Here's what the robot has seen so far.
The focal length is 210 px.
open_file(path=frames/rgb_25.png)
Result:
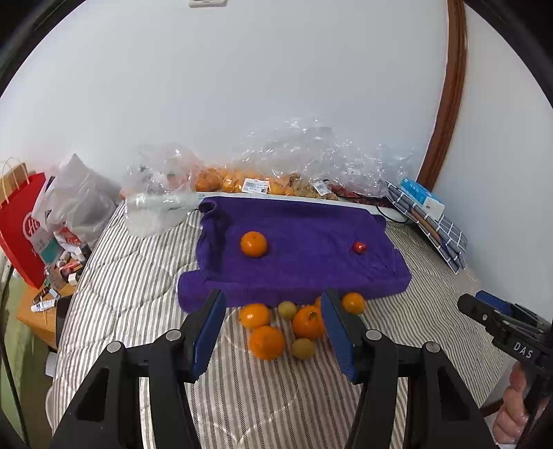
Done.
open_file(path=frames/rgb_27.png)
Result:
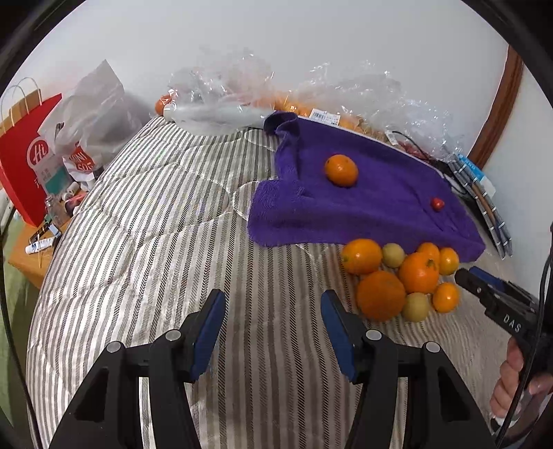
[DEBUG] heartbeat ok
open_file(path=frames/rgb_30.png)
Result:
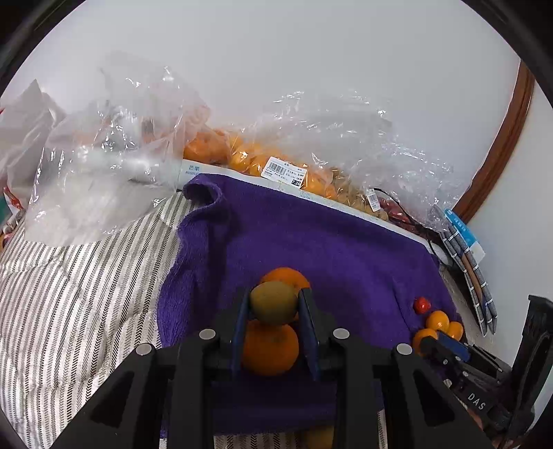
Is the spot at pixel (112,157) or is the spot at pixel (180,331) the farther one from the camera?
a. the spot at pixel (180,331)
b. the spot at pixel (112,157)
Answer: b.
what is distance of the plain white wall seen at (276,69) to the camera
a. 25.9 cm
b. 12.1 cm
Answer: a.
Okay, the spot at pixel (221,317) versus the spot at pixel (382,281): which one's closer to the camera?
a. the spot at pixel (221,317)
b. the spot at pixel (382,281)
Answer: a.
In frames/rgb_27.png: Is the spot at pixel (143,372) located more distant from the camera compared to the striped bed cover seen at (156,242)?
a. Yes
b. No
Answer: b.
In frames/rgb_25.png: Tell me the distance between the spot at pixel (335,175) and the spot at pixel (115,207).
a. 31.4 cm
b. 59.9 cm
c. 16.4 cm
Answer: b.
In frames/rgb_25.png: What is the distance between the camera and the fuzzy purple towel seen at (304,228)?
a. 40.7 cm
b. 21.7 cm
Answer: a.
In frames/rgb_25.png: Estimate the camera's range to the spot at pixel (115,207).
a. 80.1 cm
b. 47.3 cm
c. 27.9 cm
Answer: b.
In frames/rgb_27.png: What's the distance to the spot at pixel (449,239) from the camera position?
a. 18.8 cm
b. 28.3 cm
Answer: a.
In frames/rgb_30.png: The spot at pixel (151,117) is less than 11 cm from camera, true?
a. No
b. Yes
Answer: a.
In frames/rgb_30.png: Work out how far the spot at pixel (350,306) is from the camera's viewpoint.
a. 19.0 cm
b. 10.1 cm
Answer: a.
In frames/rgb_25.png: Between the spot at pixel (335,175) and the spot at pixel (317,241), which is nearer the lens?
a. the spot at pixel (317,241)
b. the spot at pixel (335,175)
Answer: a.
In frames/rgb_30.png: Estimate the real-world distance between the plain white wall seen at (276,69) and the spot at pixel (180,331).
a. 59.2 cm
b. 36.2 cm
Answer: b.
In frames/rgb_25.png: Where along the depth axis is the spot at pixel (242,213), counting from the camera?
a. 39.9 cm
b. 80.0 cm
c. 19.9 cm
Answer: a.
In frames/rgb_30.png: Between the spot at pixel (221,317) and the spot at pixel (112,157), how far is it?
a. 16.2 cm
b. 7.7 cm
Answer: a.
